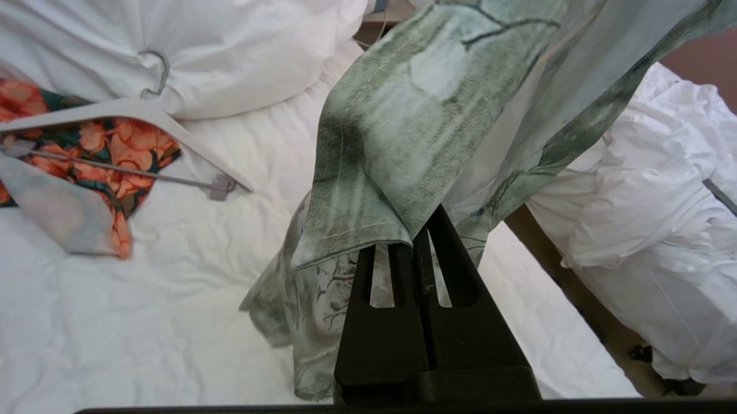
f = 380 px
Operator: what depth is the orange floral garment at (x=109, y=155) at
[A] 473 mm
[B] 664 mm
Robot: B
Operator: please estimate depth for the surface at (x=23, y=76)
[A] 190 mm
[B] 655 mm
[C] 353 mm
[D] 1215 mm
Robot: B
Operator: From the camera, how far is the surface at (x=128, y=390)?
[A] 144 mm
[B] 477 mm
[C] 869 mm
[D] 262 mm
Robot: B
